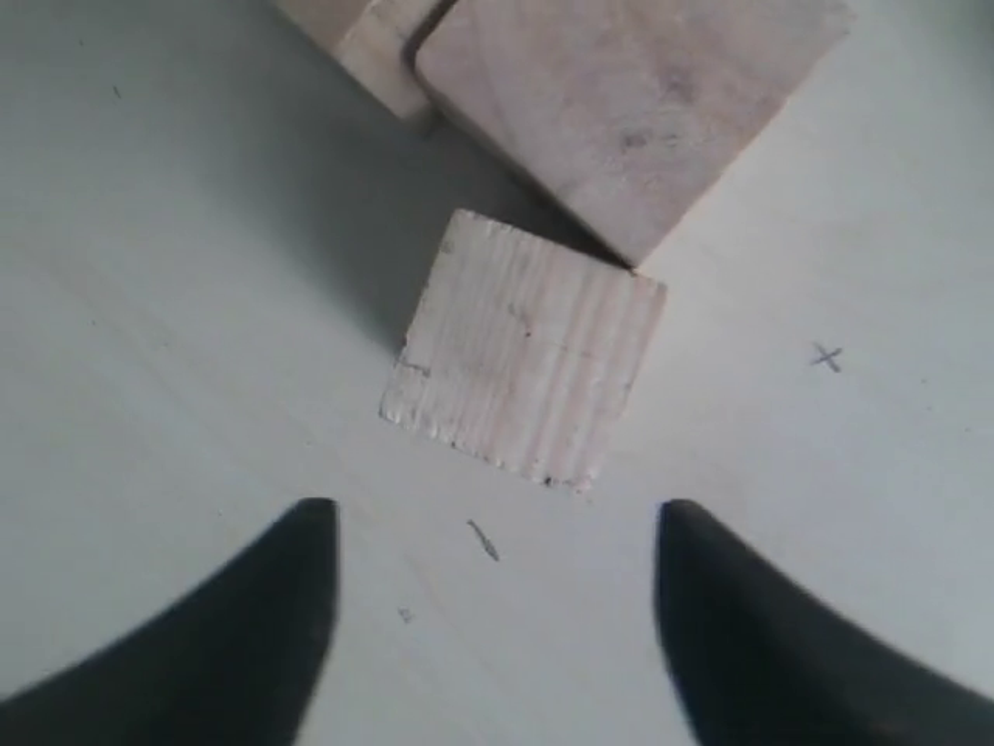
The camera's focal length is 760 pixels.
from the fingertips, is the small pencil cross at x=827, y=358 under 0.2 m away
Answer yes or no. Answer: Yes
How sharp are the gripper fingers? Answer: Blurry and out of focus
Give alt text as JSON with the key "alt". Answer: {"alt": "Wrist-camera view of wooden blocks on a pale, marked surface, with two dark gripper fingers at the bottom."}
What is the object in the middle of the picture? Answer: It is a pale wooden block with a striped grain.
